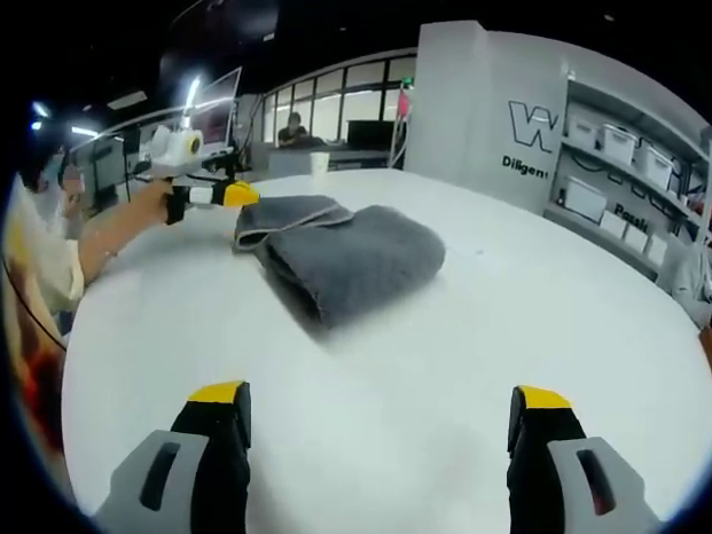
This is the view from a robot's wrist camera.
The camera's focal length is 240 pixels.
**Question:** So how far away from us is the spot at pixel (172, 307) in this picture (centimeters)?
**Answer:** 20.8 centimeters.

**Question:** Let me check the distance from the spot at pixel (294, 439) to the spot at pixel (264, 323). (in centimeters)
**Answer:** 11.2 centimeters.

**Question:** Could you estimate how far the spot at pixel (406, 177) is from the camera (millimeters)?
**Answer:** 959 millimeters.

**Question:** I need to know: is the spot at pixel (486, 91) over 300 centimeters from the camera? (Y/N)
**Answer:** N.

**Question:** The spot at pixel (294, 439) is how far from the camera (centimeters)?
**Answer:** 11.8 centimeters.

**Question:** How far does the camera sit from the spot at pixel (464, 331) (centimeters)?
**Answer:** 20.8 centimeters.

